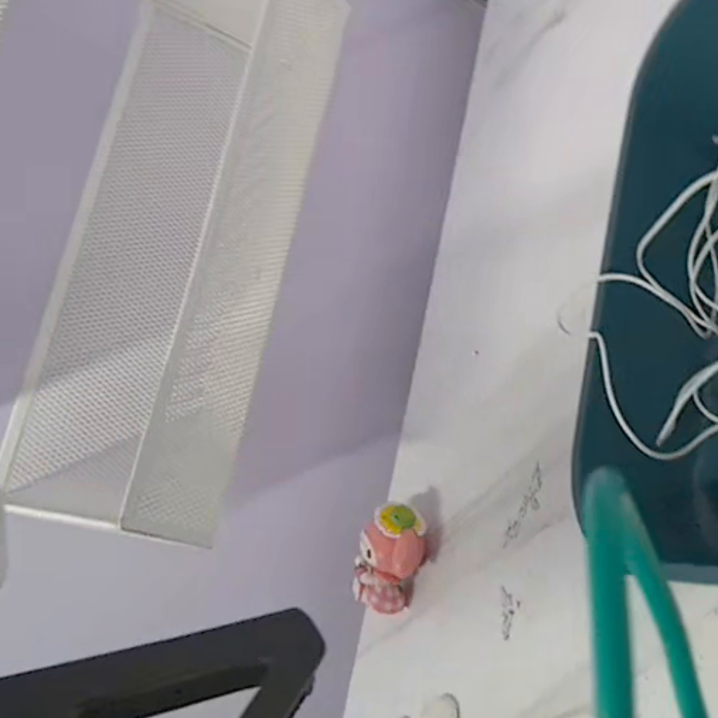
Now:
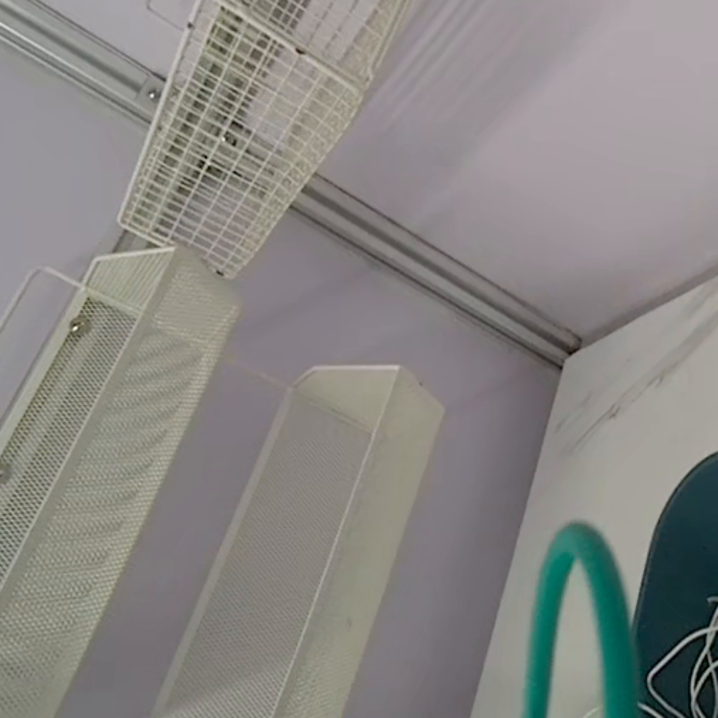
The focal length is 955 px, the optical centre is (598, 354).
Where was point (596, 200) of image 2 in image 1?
out of view
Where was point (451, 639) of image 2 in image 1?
[382, 305]
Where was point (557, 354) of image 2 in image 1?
out of view
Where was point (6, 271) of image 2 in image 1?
out of view
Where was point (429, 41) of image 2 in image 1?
out of view
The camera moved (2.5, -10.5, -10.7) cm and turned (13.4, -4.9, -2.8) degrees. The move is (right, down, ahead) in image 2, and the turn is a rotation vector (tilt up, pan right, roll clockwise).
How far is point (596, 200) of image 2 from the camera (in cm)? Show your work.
Match in image 1: out of view, so can't triangulate
Depth by eye ≈ 78.0 cm
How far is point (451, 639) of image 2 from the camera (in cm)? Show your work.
Match in image 1: (382, 305)
Lens distortion: small, but non-square pixels can throw off triangulation
Depth by eye ≈ 84.2 cm
